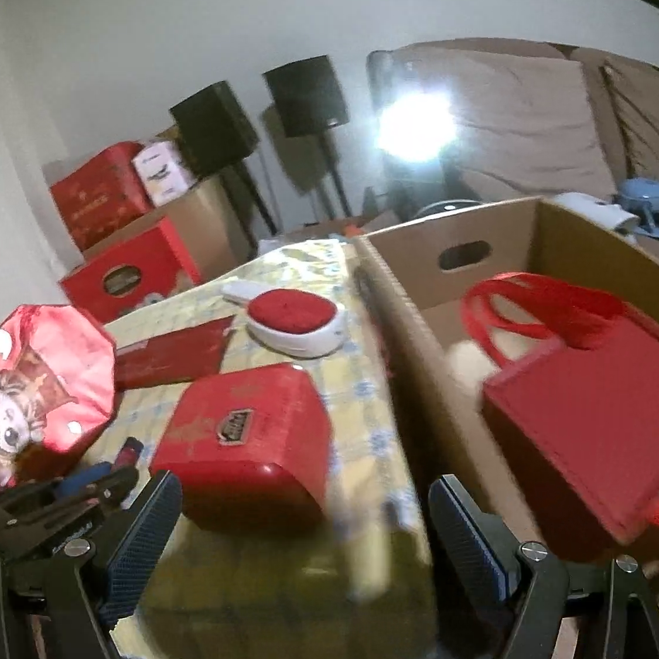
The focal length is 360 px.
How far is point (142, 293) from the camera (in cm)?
80.1
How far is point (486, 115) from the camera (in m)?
0.616
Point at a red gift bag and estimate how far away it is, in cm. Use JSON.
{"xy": [601, 420], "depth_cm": 11.3}
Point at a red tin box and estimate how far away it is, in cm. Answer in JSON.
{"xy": [249, 450], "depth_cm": 14.3}
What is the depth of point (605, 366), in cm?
13.0
